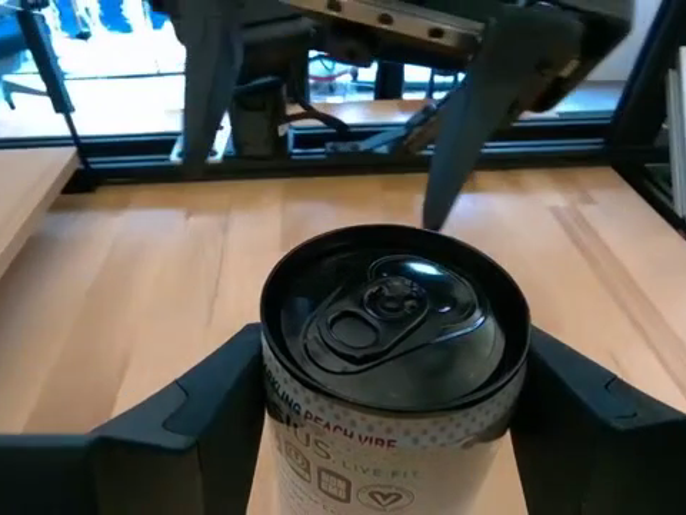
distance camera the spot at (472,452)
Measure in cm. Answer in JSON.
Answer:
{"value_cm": 8.0}
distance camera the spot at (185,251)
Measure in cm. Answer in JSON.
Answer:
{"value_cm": 35.9}
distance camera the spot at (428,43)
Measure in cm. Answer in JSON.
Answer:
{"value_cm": 18.9}
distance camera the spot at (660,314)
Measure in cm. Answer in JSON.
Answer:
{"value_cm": 32.1}
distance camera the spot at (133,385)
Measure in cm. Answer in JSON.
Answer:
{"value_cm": 26.6}
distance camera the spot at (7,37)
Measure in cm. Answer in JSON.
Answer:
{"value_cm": 202.5}
